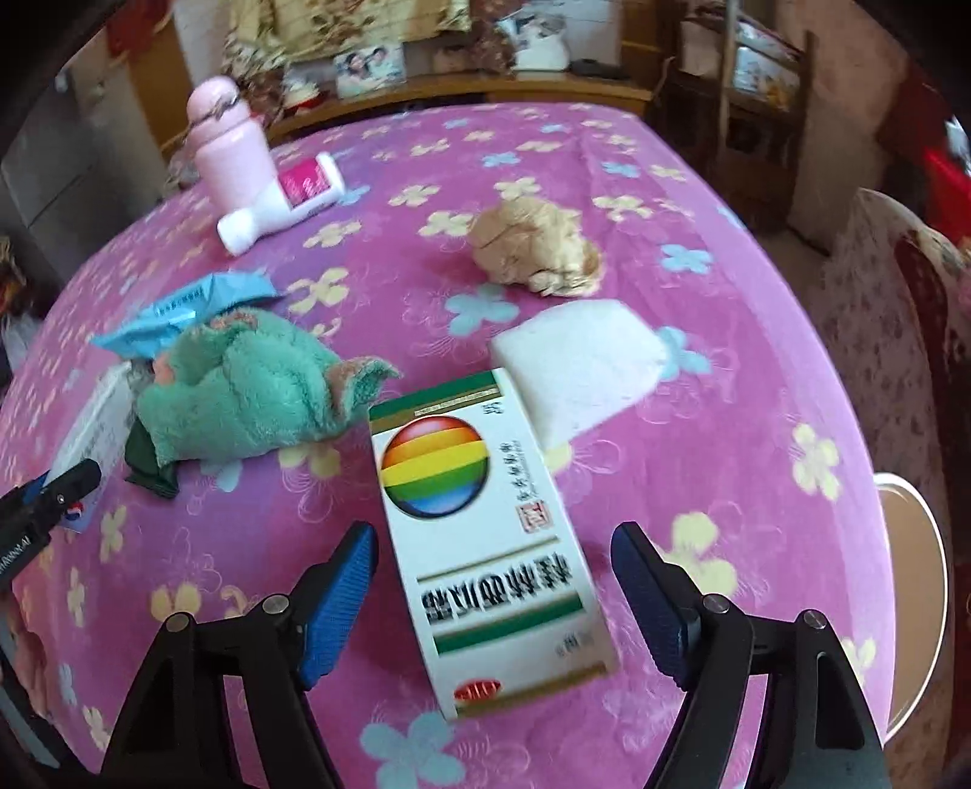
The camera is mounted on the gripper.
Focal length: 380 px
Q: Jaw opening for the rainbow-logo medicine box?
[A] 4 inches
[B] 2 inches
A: B
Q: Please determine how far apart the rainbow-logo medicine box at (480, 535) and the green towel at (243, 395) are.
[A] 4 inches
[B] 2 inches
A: A
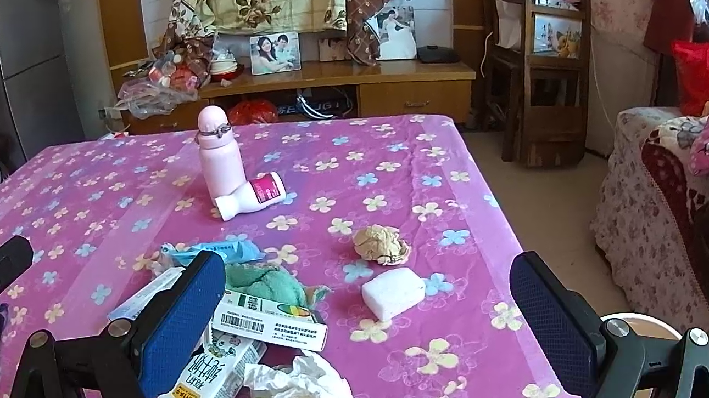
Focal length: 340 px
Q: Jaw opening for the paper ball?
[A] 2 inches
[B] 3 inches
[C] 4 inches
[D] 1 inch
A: A
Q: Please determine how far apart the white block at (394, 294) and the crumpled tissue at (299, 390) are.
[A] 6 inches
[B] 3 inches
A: A
